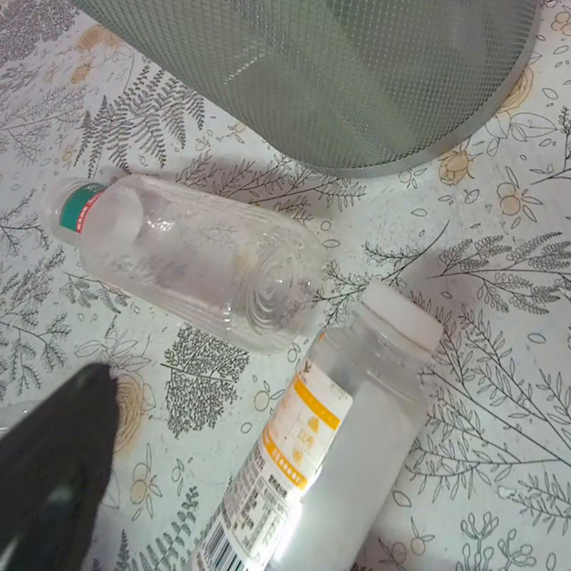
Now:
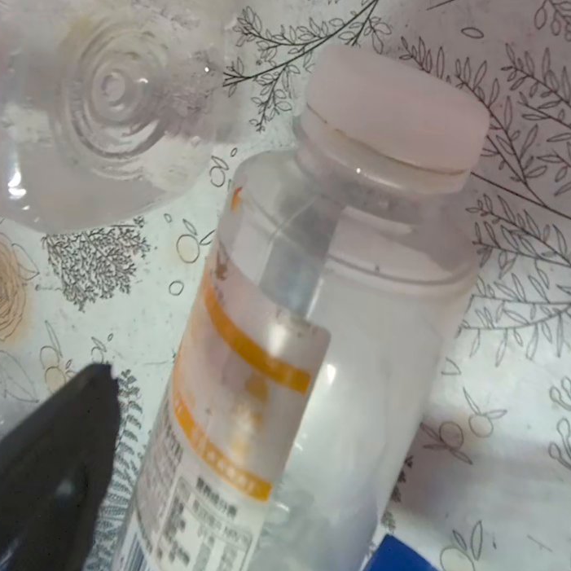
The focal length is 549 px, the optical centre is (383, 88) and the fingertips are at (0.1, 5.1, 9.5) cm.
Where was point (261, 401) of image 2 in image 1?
[314, 431]
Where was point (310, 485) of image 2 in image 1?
[324, 495]
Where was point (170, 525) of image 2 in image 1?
[247, 506]
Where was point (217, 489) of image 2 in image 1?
[279, 481]
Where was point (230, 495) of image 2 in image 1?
[285, 484]
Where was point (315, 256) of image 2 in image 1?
[354, 366]
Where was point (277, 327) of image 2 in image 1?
[330, 393]
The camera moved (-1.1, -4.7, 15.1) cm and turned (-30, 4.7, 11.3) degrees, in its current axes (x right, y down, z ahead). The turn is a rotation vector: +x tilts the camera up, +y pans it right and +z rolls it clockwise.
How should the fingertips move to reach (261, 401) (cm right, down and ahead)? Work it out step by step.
Same point in image 1: (314, 431)
Lens distortion: small
With the camera's turn undone = (314, 431) rotated by (30, -4.7, -11.3) degrees = (314, 120)
Disparity in y = 120 - 401 = -281 px
Pixels from centre = 120 - 88 = 32 px
Depth = (focal length * move down - pixels from centre * move ahead) / disparity = (549 * (-4.7) - 32 * 15.1) / (-281) = (-2580.3 - 483.2) / (-281) = -3063.5 / (-281) = 10.9 cm
Right of the camera ≈ -2.4 cm
Down from the camera ≈ 5.8 cm
From the fingertips = (right, down, depth) - fingertips = (-2.4, 5.8, 10.9) - (0.1, 5.1, 9.5) = (-2.5, 0.7, 1.4) cm
If I closed now, would that point be between the fingertips? maybe
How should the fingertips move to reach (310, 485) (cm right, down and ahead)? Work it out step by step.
Same point in image 1: (324, 495)
Lens distortion: small
With the camera's turn undone = (324, 495) rotated by (30, -4.7, -11.3) degrees = (334, 160)
Disparity in y = 160 - 485 = -325 px
Pixels from centre = 160 - 88 = 72 px
Depth = (focal length * move down - pixels from centre * move ahead) / disparity = (549 * (-4.7) - 72 * 15.1) / (-325) = (-2580.3 - 1087.2) / (-325) = -3667.5 / (-325) = 11.3 cm
Right of the camera ≈ -1.5 cm
Down from the camera ≈ 7.7 cm
From the fingertips = (right, down, depth) - fingertips = (-1.5, 7.7, 11.3) - (0.1, 5.1, 9.5) = (-1.6, 2.6, 1.8) cm
If I closed now, would that point be between the fingertips? no
